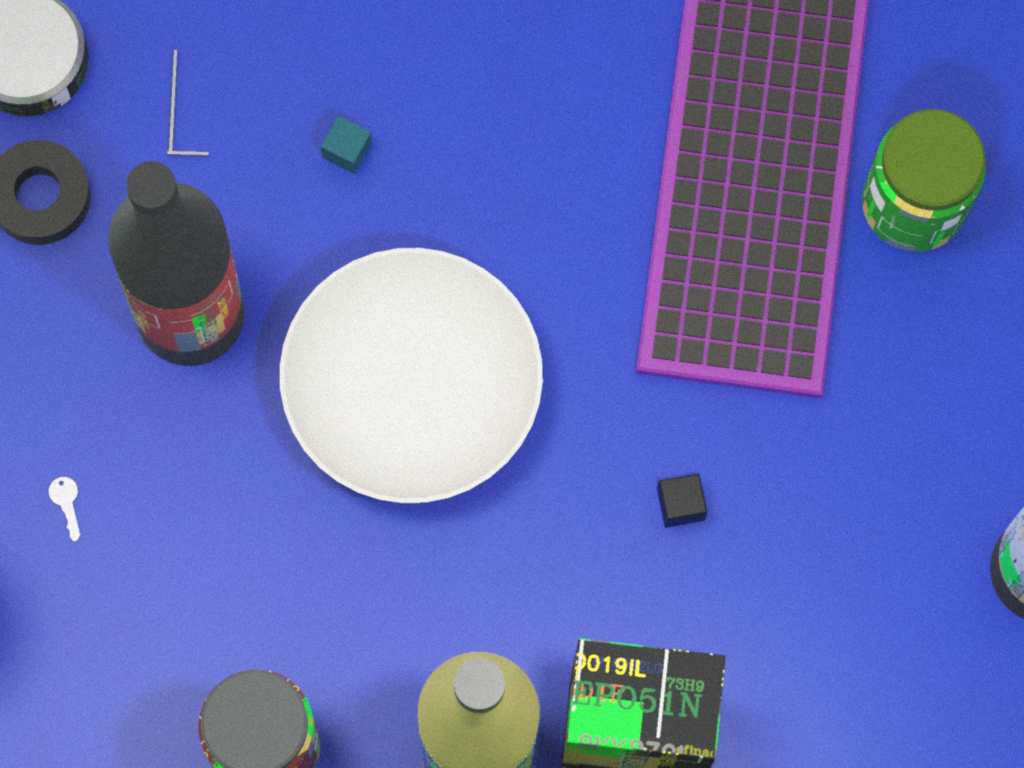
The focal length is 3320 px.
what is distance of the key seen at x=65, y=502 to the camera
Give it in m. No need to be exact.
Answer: 2.3 meters.
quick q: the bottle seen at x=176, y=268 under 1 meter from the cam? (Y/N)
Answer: N.
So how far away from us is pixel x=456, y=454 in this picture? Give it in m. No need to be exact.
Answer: 2.3 meters.
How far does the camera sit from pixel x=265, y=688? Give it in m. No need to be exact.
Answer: 2.1 meters.
